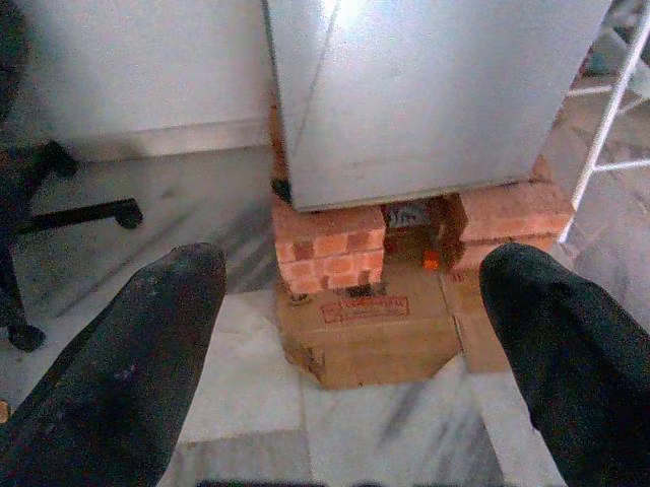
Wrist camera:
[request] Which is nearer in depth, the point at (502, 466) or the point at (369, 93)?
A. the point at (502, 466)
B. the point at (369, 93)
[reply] B
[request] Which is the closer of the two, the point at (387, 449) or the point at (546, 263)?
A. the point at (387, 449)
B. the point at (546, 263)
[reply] B
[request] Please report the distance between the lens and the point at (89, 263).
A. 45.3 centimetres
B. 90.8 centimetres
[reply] B
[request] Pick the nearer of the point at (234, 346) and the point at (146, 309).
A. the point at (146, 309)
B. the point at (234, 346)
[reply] A
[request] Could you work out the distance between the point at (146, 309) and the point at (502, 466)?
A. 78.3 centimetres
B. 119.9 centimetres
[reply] A
